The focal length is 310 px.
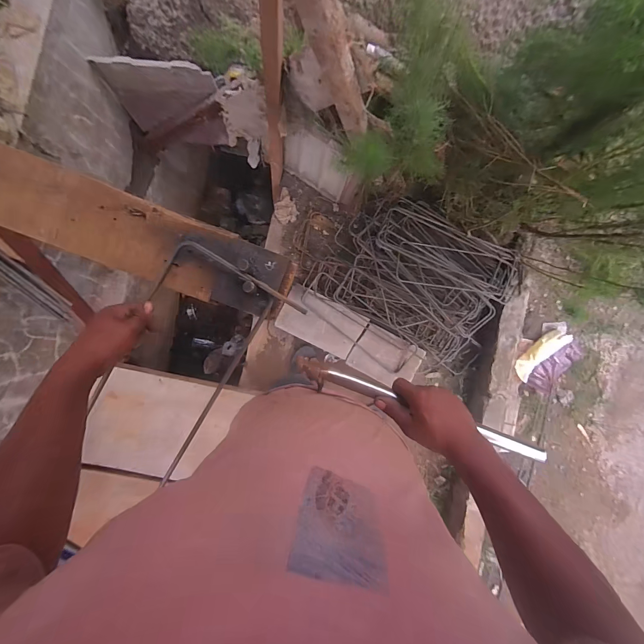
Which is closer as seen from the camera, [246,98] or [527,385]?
[246,98]

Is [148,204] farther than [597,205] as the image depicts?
No

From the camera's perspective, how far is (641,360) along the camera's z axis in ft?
3.931

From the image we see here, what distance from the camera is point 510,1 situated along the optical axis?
29.90 inches

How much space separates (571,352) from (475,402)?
0.445m

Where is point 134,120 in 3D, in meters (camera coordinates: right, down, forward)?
(-0.721, -0.778, 1.202)

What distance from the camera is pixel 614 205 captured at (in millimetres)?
796

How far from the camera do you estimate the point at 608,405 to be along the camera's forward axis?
4.200 feet

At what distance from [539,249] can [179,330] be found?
182.2 centimetres

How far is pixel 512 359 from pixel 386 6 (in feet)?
3.969

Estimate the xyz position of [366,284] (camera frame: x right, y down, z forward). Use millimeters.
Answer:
(185, -154, 1297)

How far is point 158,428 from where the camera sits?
1.294 metres

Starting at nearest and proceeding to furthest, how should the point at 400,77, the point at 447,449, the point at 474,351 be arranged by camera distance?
the point at 447,449 < the point at 400,77 < the point at 474,351

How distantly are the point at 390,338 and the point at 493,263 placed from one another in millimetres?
458

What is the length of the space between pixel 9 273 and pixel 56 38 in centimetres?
68.3

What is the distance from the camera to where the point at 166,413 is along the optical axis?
51.53 inches

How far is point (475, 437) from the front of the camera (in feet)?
1.310

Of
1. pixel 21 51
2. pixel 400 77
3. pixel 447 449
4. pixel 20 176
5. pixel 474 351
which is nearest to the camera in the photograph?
pixel 447 449

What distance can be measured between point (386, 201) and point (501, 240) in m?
0.486

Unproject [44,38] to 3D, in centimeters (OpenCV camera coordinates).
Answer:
(-76.3, -77.8, 85.6)

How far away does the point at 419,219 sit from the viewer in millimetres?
1143

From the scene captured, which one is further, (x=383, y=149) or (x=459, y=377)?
(x=459, y=377)

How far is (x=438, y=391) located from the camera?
16.85 inches
